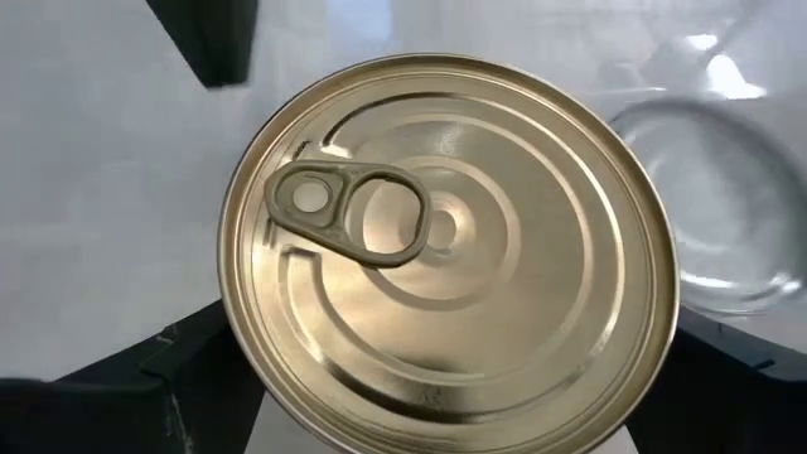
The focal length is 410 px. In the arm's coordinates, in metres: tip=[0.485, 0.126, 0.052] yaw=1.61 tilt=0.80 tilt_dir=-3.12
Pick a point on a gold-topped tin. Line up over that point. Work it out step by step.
Gold-topped tin: pixel (448, 254)
Spot straight below the gripper: (439, 295)
Gap right in the picture ~ -0.001 m
Gap up in the picture ~ 0.001 m
Picture right, in the arm's axes = (cos(yaw), sin(yaw)) = (cos(1.61), sin(1.61)) = (-0.039, 0.999)
Picture up, in the arm's axes = (-sin(yaw), cos(yaw)) = (-0.999, -0.039)
Move = gap right * picture right + gap up * picture up = -0.001 * (-0.039, 0.999) + 0.001 * (-0.999, -0.039) = (-0.001, -0.001) m
Goal = tip + move = (0.485, 0.126) + (-0.001, -0.001) = (0.484, 0.125) m
Distance to move = sqrt((-0.001)**2 + (-0.001)**2) = 0.001 m
Lined up already (within 0.02 m)? 0.001 < 0.02, so yes
